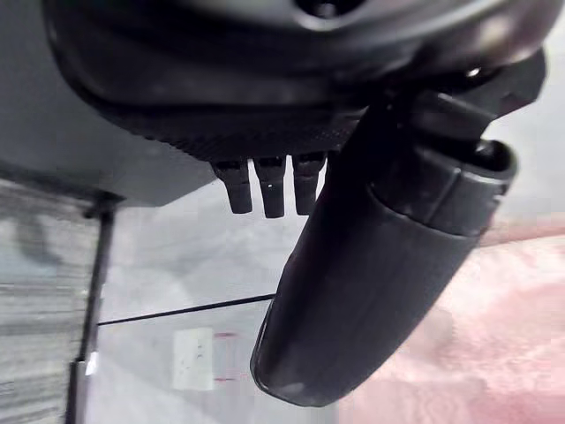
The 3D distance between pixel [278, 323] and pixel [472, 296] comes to 8 inches.
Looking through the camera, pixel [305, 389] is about 3 inches away.
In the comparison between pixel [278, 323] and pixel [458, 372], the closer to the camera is pixel [278, 323].
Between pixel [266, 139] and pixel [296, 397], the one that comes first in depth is pixel [266, 139].
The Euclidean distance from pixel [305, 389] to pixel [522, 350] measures 8 inches.
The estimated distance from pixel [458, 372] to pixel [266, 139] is 9 inches.
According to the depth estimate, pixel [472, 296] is 9 inches from the camera.
